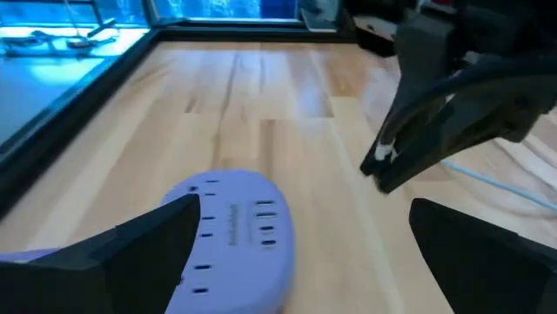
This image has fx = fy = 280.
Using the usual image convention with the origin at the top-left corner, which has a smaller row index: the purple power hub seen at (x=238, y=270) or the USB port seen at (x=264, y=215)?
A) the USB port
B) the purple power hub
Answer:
A)
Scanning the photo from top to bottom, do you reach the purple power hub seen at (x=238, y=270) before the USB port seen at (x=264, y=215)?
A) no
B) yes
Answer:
A)
